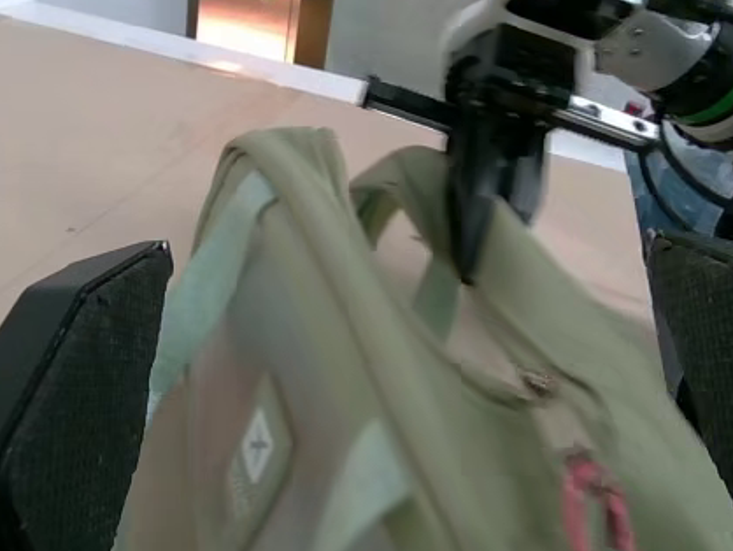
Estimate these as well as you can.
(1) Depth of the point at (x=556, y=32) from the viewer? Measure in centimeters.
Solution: I'd say 27.6 cm.
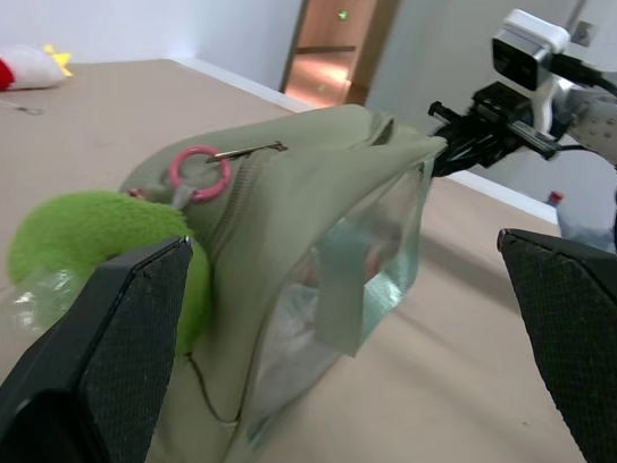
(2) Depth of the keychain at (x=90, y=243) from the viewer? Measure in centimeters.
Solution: I'd say 14.8 cm.
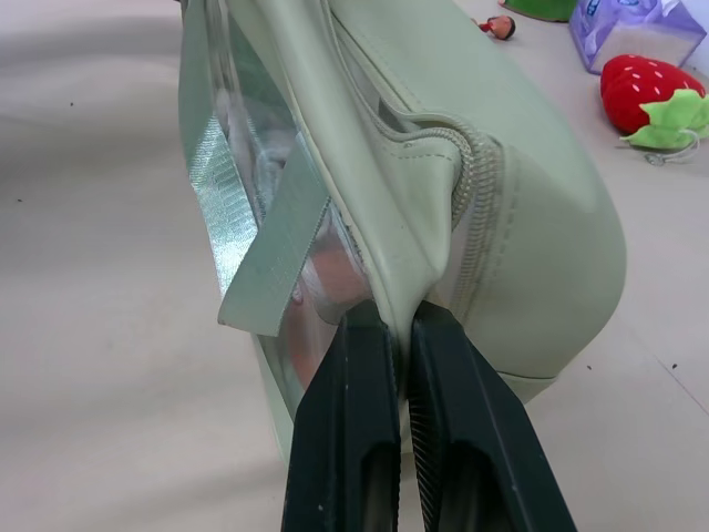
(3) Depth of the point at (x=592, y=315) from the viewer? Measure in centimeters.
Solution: I'd say 11.5 cm.
